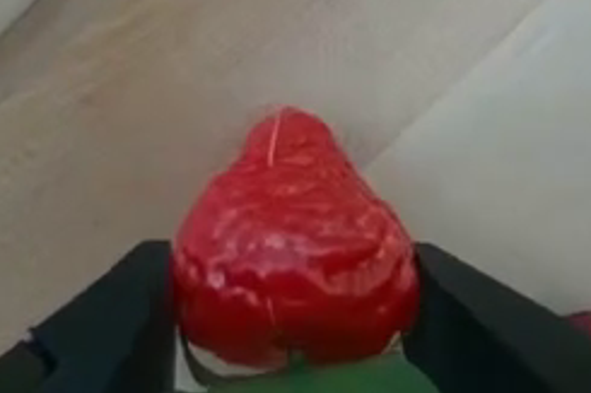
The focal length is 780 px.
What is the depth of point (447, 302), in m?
0.09
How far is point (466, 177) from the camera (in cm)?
12.1
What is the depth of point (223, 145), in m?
0.12
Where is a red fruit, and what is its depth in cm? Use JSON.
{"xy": [295, 266], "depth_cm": 9.0}
